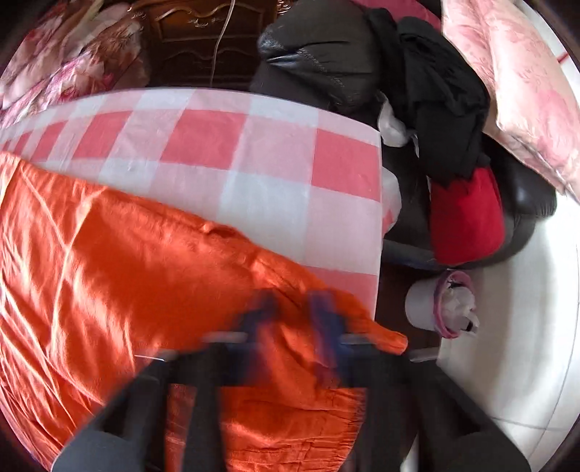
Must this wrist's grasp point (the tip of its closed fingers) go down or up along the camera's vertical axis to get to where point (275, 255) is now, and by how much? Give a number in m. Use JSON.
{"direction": "up", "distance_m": 0.028}

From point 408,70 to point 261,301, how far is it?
1.218ft

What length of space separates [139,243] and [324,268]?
0.365ft

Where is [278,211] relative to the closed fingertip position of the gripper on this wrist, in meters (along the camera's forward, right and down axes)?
(0.004, -0.009, -0.054)

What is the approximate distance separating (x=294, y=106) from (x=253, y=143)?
5.2cm

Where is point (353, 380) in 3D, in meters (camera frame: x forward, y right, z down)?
(0.068, 0.023, 0.051)

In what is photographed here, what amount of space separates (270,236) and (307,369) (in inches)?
3.10

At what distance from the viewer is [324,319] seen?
0.323ft

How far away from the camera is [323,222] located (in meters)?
0.14

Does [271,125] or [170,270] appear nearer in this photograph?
[170,270]

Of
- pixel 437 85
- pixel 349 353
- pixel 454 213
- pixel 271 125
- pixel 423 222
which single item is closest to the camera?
pixel 349 353

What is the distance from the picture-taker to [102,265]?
0.324ft

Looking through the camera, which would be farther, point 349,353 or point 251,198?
point 251,198

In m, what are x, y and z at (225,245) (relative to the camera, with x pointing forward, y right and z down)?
(0.117, -0.035, 0.002)

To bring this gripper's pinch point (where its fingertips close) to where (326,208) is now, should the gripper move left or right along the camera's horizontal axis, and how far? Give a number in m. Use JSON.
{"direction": "right", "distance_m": 0.021}

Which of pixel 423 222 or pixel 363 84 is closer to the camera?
pixel 363 84

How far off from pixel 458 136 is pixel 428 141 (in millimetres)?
57

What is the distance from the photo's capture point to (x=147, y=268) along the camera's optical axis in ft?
0.35

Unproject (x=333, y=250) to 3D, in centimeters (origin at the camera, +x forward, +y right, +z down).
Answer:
(13.4, 2.6, 0.6)

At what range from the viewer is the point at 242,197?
5.15 inches

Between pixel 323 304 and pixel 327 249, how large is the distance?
3.8 centimetres

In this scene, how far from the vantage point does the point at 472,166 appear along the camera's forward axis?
248 millimetres

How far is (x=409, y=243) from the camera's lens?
0.39 metres

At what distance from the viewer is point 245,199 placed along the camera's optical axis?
0.430ft

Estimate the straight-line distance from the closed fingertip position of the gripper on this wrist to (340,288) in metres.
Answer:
0.03

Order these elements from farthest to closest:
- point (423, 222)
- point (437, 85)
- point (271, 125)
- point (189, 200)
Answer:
point (423, 222)
point (437, 85)
point (271, 125)
point (189, 200)

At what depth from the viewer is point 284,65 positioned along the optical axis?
8.85 inches
